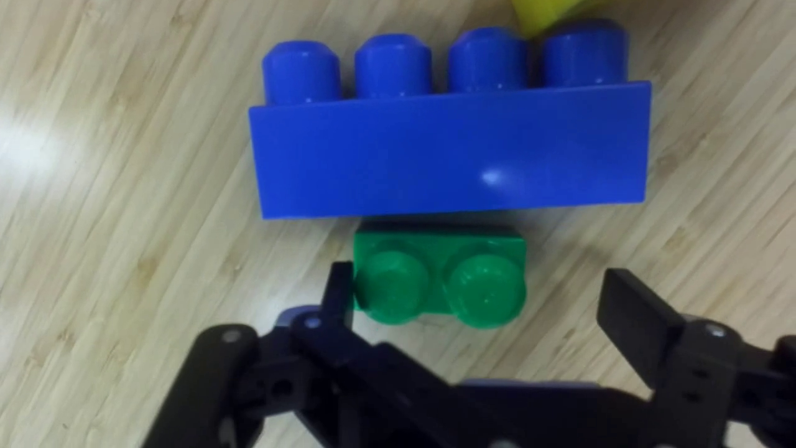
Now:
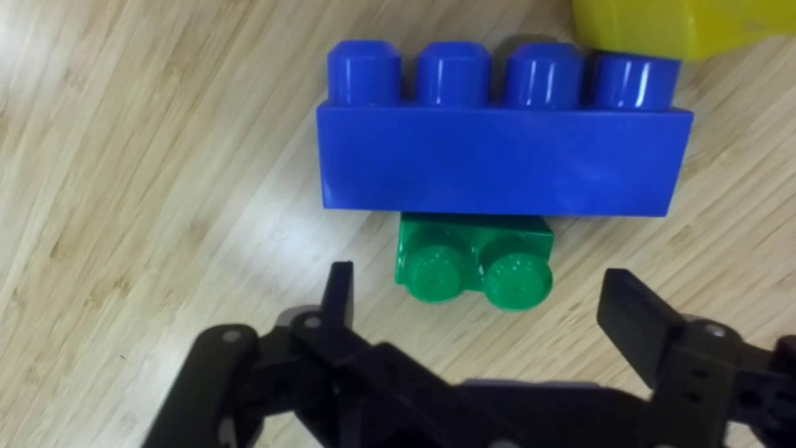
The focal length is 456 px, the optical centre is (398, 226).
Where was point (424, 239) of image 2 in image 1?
[380, 252]
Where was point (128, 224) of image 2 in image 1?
[73, 268]
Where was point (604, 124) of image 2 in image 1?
[557, 102]
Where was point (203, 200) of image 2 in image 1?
[151, 234]
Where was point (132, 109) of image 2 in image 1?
[78, 143]
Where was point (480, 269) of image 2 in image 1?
[444, 286]
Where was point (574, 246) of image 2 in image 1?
[557, 260]
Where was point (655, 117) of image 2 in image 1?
[611, 90]
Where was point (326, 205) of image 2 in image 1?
[265, 215]
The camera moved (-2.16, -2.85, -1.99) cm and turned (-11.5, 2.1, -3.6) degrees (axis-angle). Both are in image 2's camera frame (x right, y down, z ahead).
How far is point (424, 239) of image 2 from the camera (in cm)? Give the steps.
Same point in image 1: (380, 252)
Lens distortion: small
Without the rotation = (380, 252) rotated by (11.5, -2.1, 3.6) degrees = (364, 158)
Disparity in y = 158 − 239 = -81 px
Pixels from centre = 158 − 226 = -68 px
Depth = (focal length × move down − pixels from centre × move ahead) / disparity = (456 × (-2.85) − (-68) × (-1.99)) / (-81) = (-1299.6 − 135.32) / (-81) = -1434.92 / (-81) = 17.7 cm
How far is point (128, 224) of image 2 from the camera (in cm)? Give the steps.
Same point in image 1: (73, 268)
Lens distortion: small
Without the rotation = (73, 268) rotated by (11.5, -2.1, 3.6) degrees = (46, 154)
Disparity in x = 46 − 128 = -82 px
Pixels from centre = 46 − 398 = -352 px
Depth = (focal length × move right − pixels from centre × move ahead) / disparity = (456 × (-2.16) − (-352) × (-1.99)) / (-82) = (-984.96 − 700.48) / (-82) = -1685.44 / (-82) = 20.6 cm
